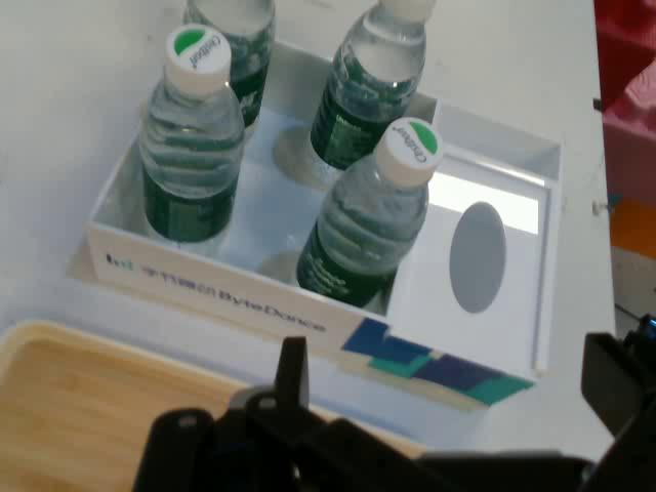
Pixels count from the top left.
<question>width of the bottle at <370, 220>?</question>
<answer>2.1 in</answer>
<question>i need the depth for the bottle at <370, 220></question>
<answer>13.1 in</answer>
